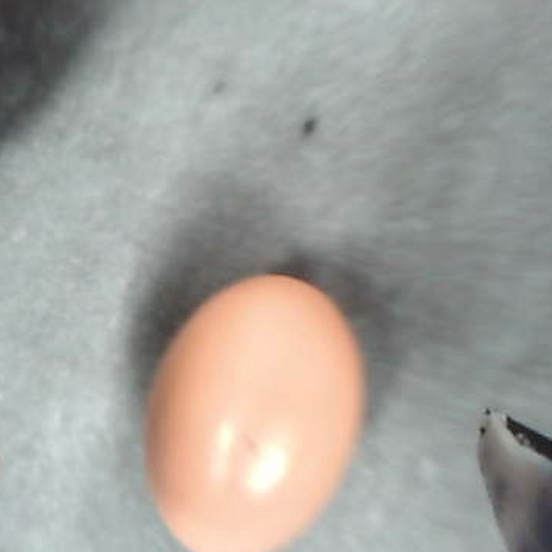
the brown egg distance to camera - 5 inches
